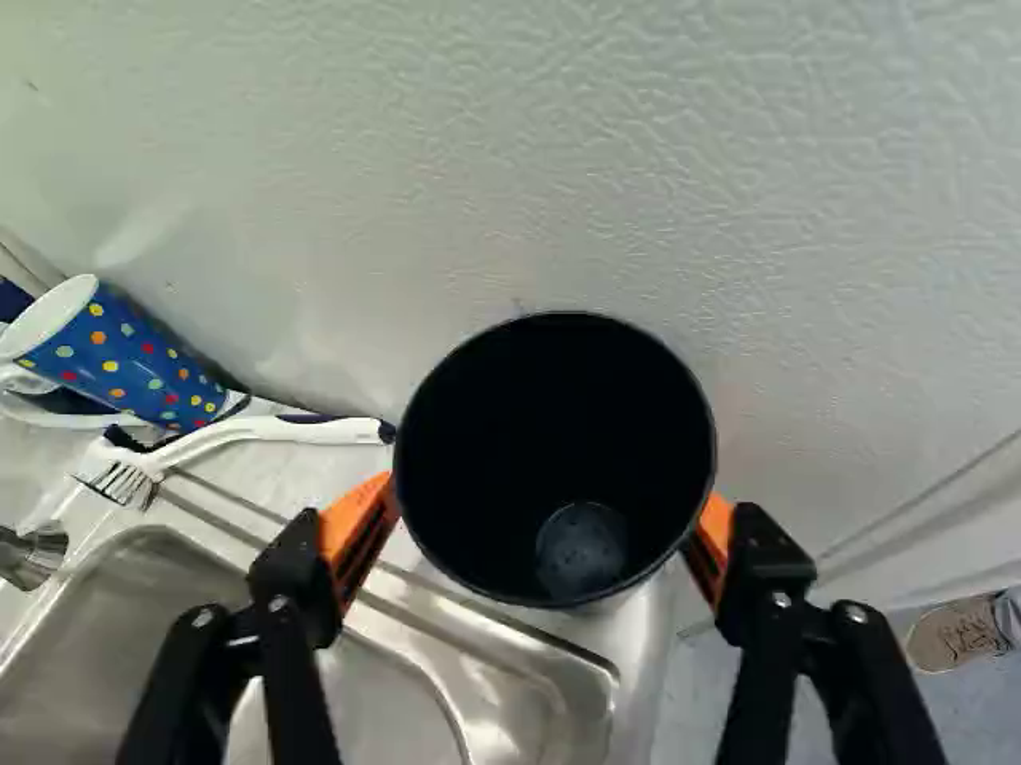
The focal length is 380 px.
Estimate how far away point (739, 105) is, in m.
0.071
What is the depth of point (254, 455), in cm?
34.3
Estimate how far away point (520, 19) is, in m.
0.073
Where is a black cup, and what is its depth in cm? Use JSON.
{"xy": [554, 461], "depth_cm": 18.4}
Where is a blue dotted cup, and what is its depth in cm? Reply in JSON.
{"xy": [86, 319], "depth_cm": 27.8}
